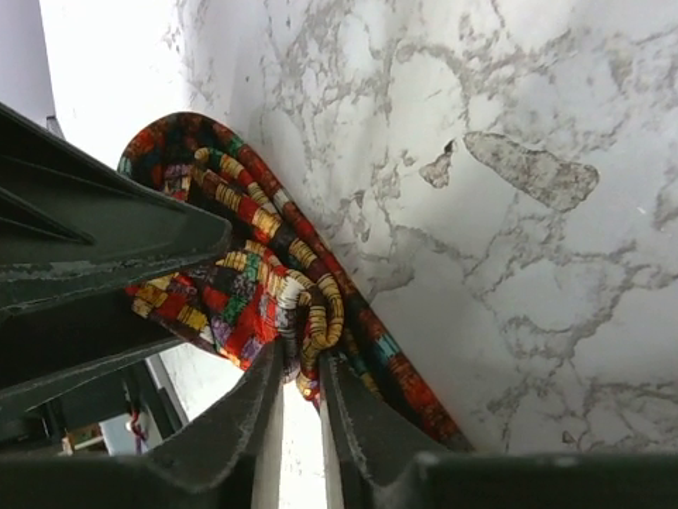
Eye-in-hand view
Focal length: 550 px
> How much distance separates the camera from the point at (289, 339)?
About 14.5 cm.
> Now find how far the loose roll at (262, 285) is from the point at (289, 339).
About 1.7 cm.
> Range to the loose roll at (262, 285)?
About 15.1 cm.
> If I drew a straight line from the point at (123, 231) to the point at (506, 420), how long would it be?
About 10.0 cm.
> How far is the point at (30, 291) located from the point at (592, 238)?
About 11.5 cm.
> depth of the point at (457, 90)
About 10.4 cm.
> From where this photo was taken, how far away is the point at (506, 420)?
About 11.2 cm.
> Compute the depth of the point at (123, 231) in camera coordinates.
About 13.6 cm.
